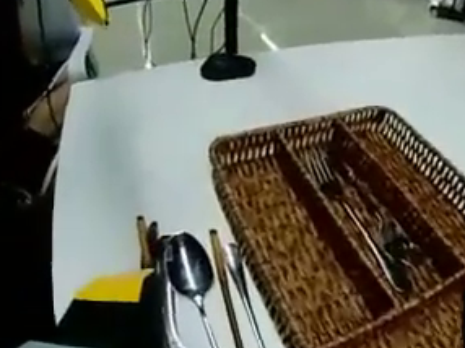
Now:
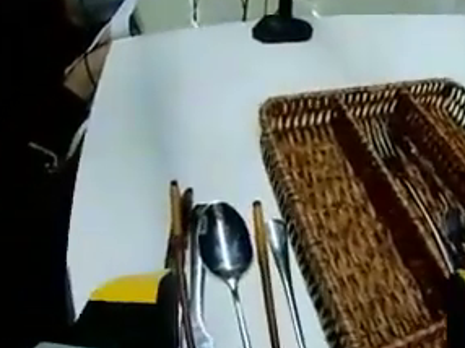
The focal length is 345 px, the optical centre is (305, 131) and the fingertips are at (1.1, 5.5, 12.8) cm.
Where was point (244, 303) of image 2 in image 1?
[210, 317]
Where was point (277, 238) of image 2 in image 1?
[233, 259]
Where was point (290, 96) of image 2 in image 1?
[235, 135]
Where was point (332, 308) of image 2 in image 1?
[282, 314]
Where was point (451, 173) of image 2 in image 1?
[385, 191]
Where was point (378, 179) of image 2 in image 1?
[315, 203]
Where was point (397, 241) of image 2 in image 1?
[337, 255]
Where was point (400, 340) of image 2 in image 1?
[343, 337]
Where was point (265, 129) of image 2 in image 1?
[216, 165]
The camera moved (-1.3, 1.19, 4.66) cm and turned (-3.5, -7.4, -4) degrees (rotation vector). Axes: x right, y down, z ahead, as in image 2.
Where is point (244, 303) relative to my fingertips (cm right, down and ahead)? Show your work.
Same point in image 1: (210, 317)
Lens distortion: too large to triangulate
Estimated depth ≈ 23.0 cm
Right of the camera ≈ -4.5 cm
Down from the camera ≈ 12.8 cm
From the fingertips = (right, down, depth) − fingertips = (-4.5, 12.8, 23.0) − (1.1, 5.5, 12.8) = (-5.6, 7.3, 10.2) cm
If I closed now, would that point be between the fingertips? no
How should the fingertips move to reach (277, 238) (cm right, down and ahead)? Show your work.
Same point in image 1: (233, 259)
Lens distortion: too large to triangulate
Estimated depth ≈ 28.1 cm
Right of the camera ≈ -2.4 cm
Down from the camera ≈ 9.0 cm
From the fingertips = (right, down, depth) − fingertips = (-2.4, 9.0, 28.1) − (1.1, 5.5, 12.8) = (-3.5, 3.5, 15.3) cm
If I closed now, would that point be between the fingertips? no
